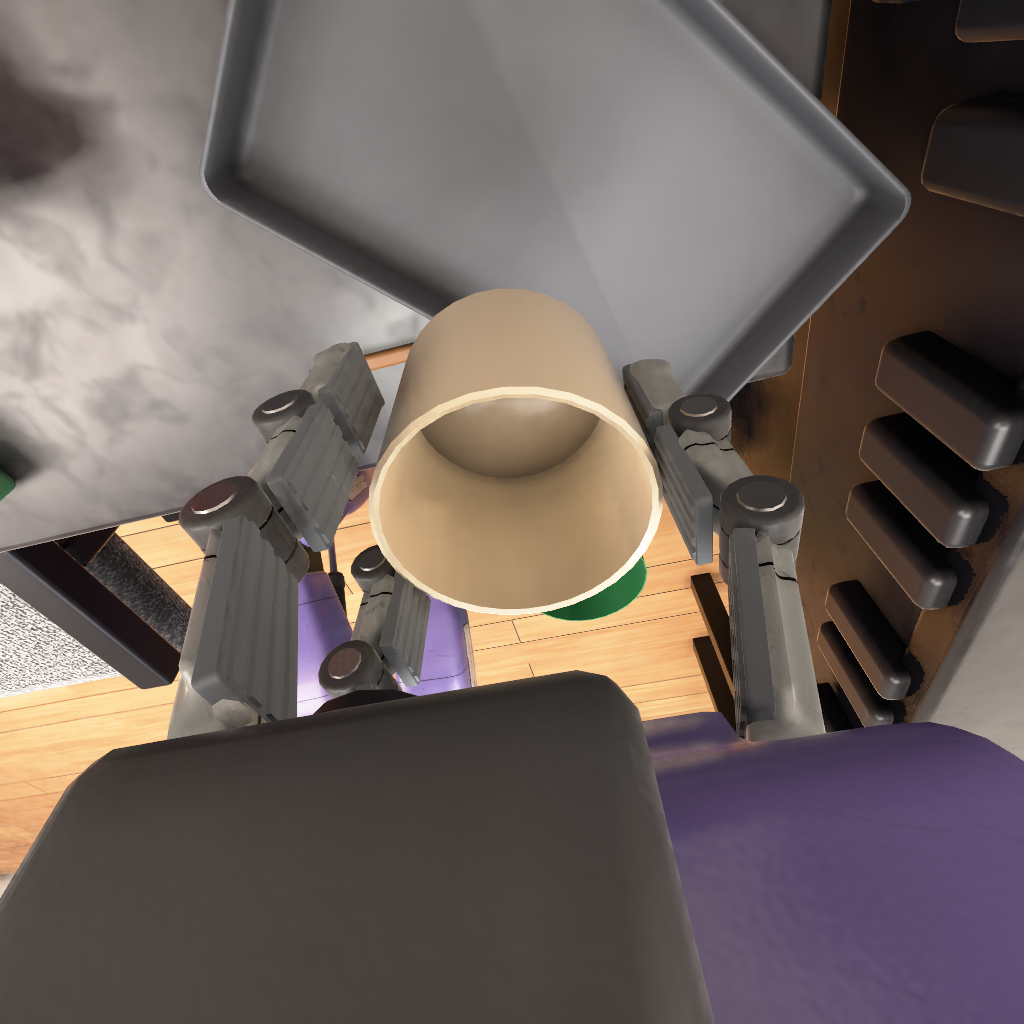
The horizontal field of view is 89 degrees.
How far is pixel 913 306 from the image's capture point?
1.053 ft

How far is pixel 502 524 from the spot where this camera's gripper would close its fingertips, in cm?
4.2

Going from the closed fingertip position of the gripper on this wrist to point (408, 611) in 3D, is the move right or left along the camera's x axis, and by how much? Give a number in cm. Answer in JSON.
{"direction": "left", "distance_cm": 3.0}

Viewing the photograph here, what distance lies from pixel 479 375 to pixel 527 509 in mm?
83

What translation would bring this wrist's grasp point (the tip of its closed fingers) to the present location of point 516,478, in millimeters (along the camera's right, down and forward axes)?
(1, 4, 58)

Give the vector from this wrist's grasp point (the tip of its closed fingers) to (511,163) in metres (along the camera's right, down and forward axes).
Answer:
(-0.001, -0.148, 0.095)

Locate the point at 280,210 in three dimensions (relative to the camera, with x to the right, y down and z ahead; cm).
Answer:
(-11.2, -14.5, 25.2)

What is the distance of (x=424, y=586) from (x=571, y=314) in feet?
0.31

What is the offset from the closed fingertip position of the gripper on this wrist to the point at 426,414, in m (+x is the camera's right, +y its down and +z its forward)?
(-0.020, -0.004, -0.038)

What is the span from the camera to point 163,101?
24.1 cm

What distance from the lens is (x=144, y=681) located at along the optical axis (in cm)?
74.1

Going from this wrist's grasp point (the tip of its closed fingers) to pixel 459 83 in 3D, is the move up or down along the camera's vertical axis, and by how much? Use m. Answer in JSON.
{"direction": "up", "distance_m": 0.170}

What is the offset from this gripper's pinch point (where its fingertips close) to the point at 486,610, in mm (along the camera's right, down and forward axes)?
(-8, 47, 5)

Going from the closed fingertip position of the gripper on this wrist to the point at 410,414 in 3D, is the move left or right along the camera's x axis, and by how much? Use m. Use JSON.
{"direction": "left", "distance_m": 0.024}

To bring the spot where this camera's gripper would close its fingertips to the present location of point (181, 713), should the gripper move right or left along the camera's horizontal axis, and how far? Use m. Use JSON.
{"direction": "left", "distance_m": 0.043}

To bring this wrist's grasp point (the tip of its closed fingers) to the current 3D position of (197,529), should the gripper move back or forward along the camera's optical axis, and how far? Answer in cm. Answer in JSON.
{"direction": "back", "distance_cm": 6.2}

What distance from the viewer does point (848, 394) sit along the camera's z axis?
0.41 m

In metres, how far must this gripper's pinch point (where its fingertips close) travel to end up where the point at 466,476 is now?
0.06

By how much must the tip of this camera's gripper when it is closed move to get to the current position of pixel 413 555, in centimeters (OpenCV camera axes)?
(-3.0, 3.0, 0.0)

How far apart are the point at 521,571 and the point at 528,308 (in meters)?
0.08
